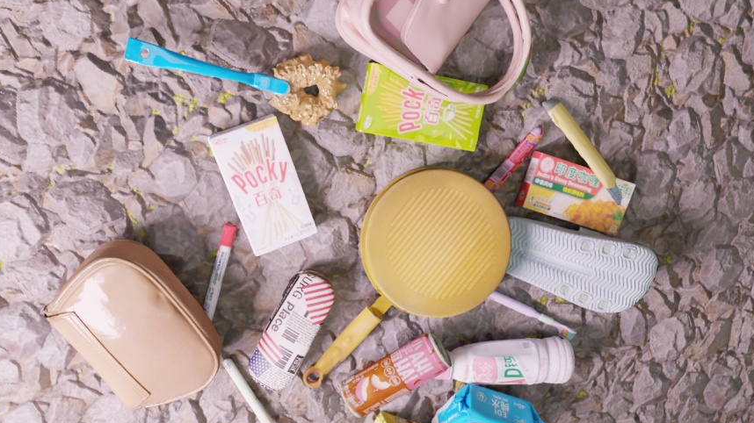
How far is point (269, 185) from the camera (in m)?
0.975
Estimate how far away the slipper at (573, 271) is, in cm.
111.3
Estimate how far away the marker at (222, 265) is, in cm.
101.3
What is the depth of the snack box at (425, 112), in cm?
101.1
